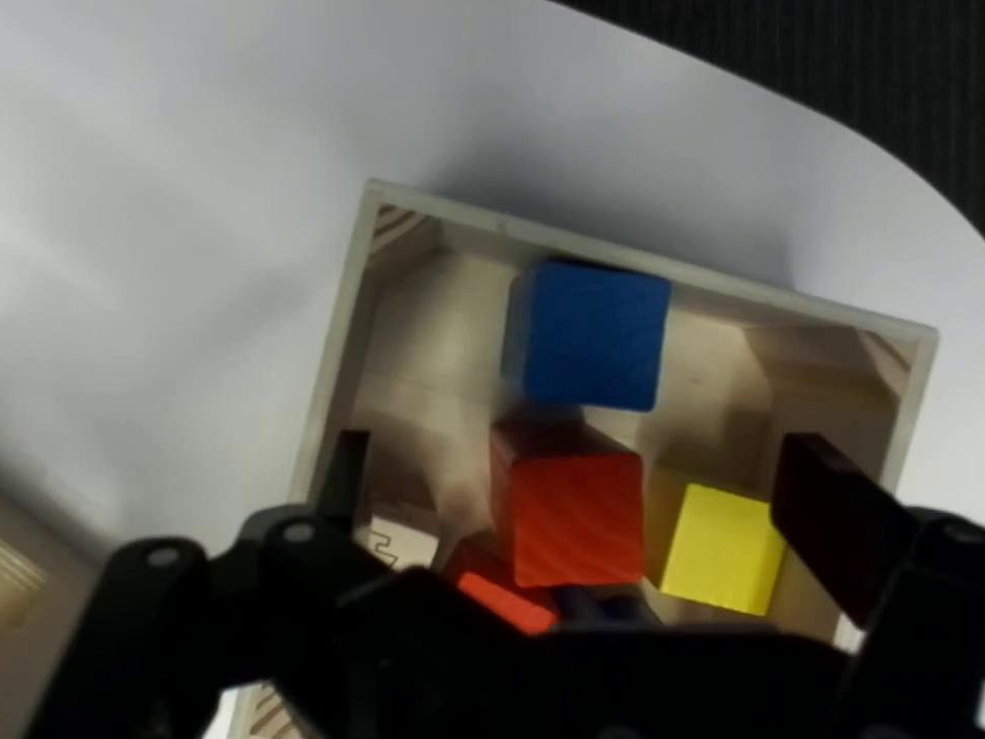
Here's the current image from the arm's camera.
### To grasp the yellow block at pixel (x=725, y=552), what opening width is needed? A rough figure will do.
approx. 0.03 m

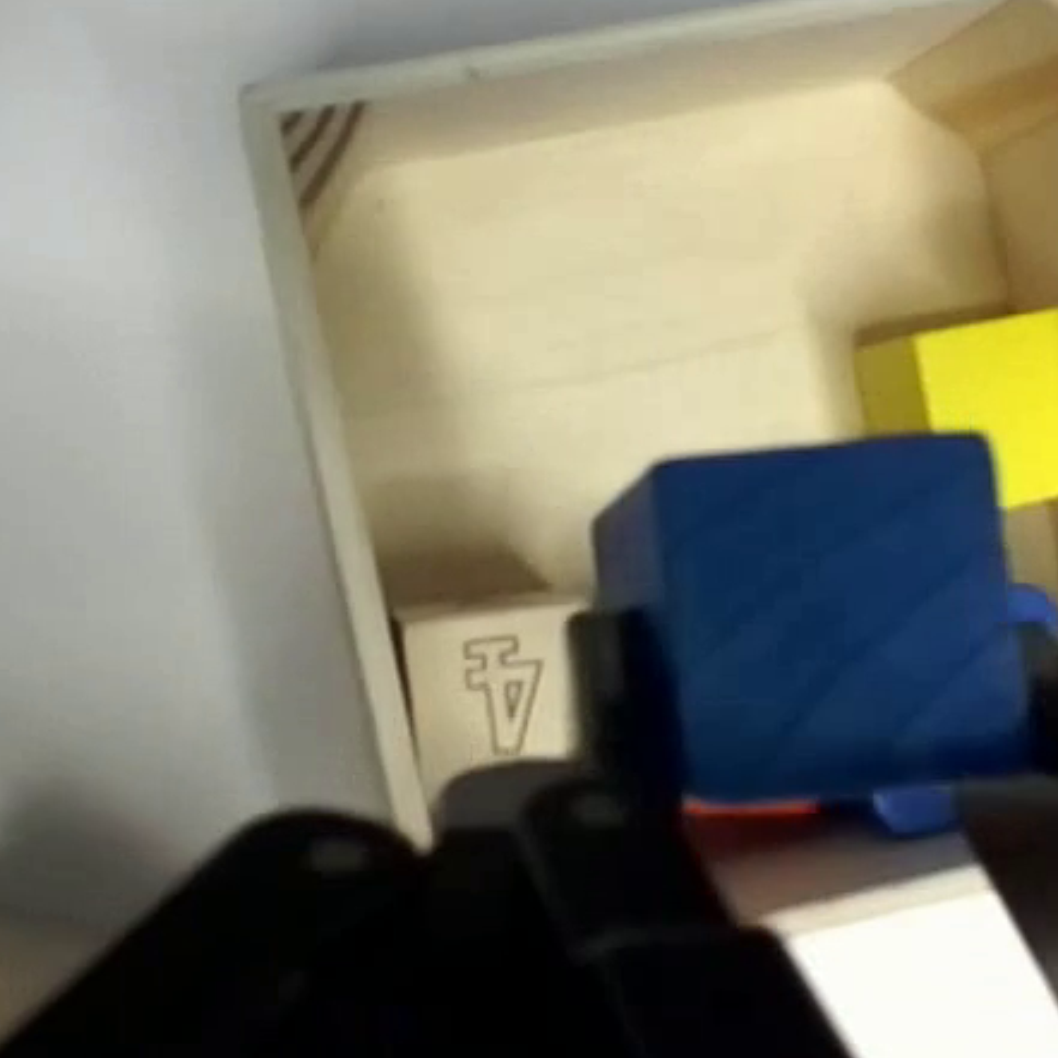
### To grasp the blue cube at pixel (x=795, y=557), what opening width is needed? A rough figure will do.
approx. 0.03 m

